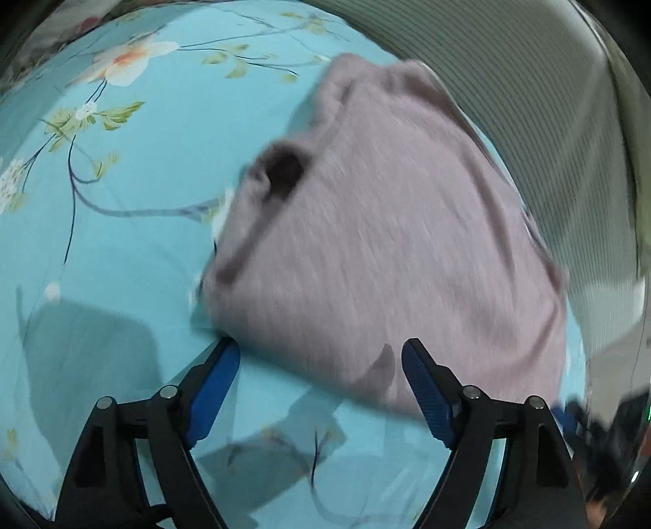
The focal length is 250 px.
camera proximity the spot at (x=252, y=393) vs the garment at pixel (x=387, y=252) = The spot at (x=252, y=393)
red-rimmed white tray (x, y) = No red-rimmed white tray in this image
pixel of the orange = Not in frame
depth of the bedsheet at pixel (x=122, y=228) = 3.6 inches
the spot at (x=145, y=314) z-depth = 3.6 inches
